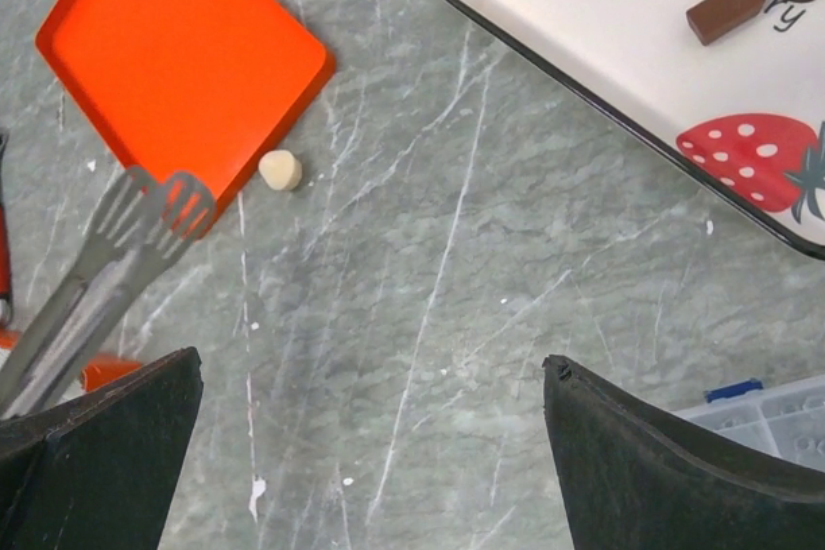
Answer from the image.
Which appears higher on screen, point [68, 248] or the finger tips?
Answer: Point [68, 248].
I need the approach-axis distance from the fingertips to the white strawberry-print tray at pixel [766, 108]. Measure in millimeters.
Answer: 213 mm.
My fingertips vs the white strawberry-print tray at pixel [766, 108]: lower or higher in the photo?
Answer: Lower.
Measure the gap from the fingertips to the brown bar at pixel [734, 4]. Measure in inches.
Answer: 12.9 in.
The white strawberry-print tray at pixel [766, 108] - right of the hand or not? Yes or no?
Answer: Yes.
